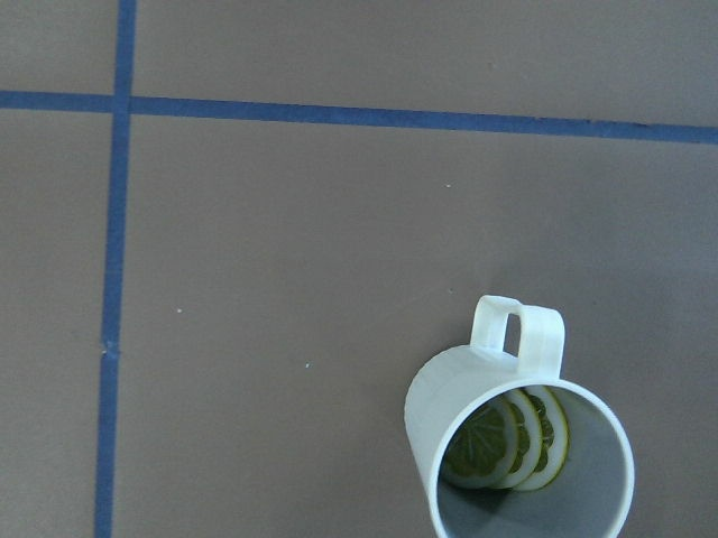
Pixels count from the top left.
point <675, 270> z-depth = 30.7 centimetres
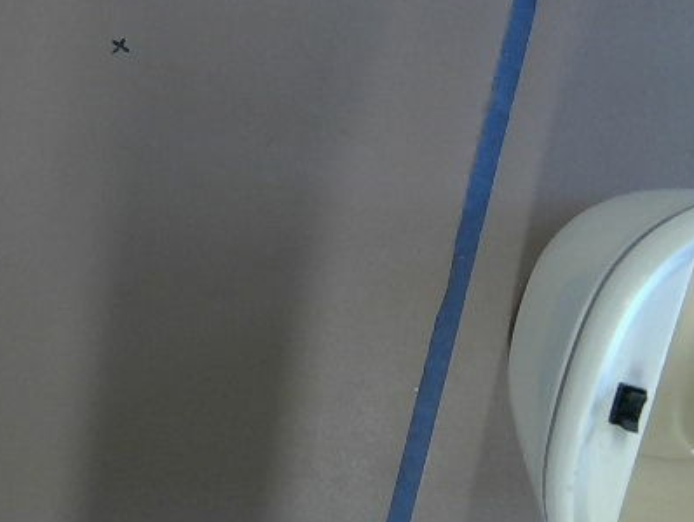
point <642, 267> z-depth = 21.3 centimetres
